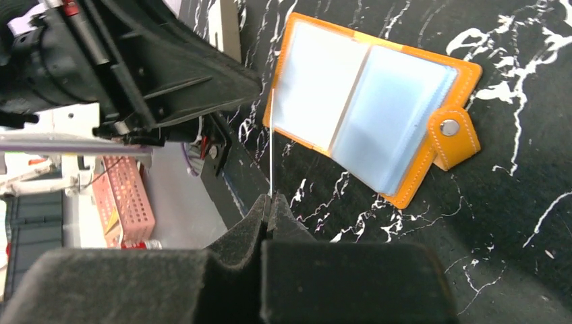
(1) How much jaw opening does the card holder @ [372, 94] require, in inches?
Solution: 4.0
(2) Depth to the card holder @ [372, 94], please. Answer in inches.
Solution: 8.6
